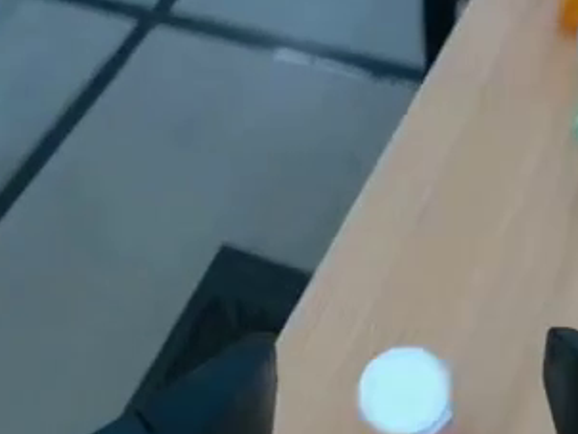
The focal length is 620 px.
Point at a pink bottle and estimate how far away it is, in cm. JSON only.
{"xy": [404, 402], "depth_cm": 18.0}
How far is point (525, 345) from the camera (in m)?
0.243
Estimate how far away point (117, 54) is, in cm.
187.9
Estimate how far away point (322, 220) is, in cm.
145.3
